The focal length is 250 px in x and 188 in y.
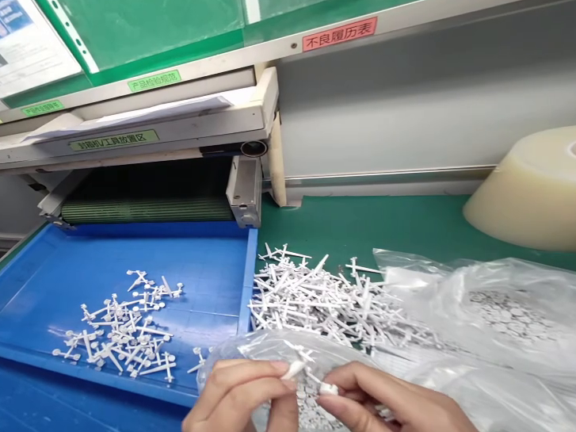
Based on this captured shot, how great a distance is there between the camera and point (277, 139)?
0.471 m

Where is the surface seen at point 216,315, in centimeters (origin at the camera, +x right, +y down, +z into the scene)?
(-11.3, 22.4, 40.9)

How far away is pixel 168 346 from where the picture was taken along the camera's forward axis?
0.358 metres

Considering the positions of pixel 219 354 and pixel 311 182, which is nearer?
pixel 219 354

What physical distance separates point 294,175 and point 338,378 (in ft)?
1.418

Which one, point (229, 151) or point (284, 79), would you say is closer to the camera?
point (229, 151)

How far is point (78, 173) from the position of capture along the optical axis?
466 mm

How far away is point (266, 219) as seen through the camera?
1.930ft

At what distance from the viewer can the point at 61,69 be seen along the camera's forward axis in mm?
296

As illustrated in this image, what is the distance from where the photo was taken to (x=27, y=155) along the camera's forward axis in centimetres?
27.8

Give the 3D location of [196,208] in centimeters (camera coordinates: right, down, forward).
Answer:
(-15.9, -1.8, 43.1)

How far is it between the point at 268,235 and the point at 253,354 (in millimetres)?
323

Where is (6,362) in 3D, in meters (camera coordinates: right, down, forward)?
(-0.493, 0.364, 0.311)

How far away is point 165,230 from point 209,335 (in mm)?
303

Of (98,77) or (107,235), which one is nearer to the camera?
(98,77)

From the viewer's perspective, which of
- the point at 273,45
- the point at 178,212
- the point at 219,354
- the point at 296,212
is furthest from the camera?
the point at 296,212

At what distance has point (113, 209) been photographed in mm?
424

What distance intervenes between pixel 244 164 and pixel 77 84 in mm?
341

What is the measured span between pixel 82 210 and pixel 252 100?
1.475ft

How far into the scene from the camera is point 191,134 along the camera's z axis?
26.1 cm

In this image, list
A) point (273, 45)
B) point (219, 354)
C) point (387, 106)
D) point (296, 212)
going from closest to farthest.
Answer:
1. point (219, 354)
2. point (273, 45)
3. point (387, 106)
4. point (296, 212)

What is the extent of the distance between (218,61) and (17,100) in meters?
0.404

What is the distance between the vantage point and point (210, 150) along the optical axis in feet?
0.965
